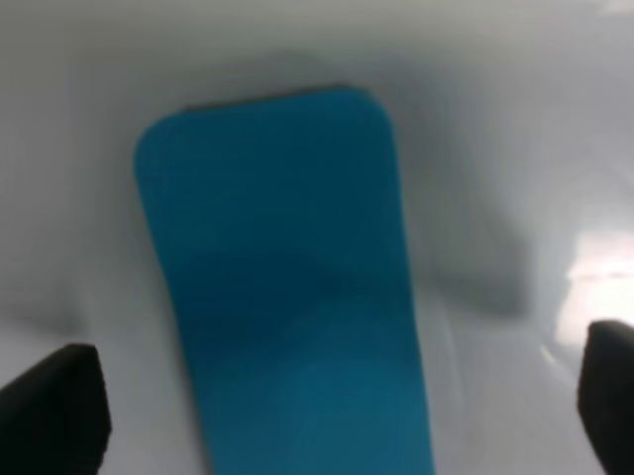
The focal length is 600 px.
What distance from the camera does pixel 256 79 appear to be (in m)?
0.137

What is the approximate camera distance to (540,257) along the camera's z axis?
14.8 cm

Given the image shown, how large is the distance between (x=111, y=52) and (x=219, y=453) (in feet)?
0.328

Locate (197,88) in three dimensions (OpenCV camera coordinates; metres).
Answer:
(-0.028, -0.035, 0.138)

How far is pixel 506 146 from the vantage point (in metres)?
0.142

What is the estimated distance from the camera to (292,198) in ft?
0.450

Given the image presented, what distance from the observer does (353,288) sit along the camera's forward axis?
14.3 cm

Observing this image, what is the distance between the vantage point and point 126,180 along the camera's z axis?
143 mm

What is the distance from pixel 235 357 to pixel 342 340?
0.026 m

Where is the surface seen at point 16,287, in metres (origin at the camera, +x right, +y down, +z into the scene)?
(-0.076, 0.012, 0.151)

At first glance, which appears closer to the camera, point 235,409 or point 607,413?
point 607,413

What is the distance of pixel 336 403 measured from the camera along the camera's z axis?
0.493 feet

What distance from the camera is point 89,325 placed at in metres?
0.154

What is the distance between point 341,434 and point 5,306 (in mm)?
91

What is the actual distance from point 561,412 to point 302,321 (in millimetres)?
72

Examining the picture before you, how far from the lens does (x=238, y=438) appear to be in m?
0.153

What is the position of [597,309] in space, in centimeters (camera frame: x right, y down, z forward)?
(6.8, 1.7, 15.0)

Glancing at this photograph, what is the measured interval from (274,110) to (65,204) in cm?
5.6

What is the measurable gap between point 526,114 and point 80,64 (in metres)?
0.102
